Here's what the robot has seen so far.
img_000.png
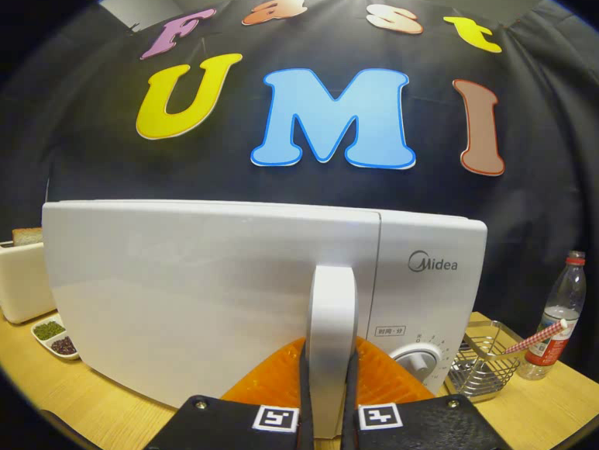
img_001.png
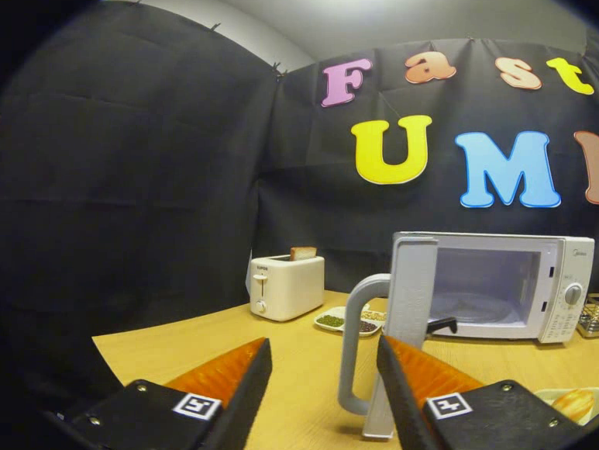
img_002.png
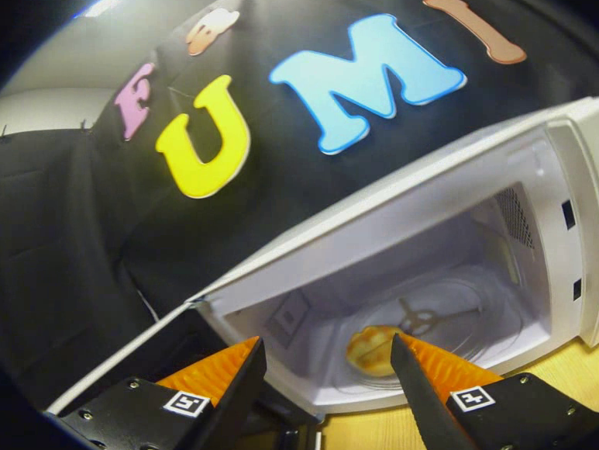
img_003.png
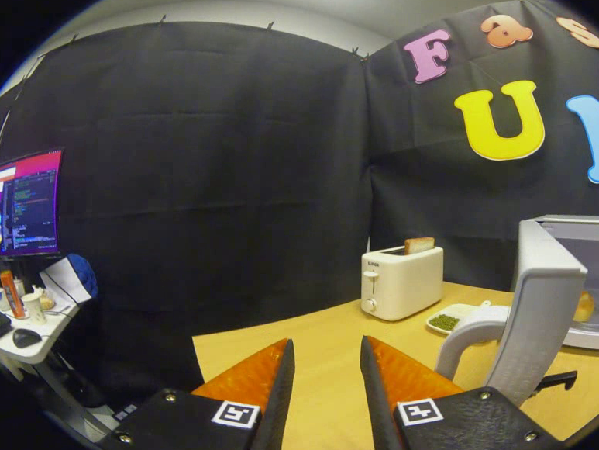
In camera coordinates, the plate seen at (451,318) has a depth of 431 mm.
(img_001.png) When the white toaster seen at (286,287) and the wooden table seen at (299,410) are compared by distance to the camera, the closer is the wooden table.
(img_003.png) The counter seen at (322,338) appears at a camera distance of 456 mm.
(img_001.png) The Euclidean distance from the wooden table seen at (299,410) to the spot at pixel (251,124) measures 1140 mm.
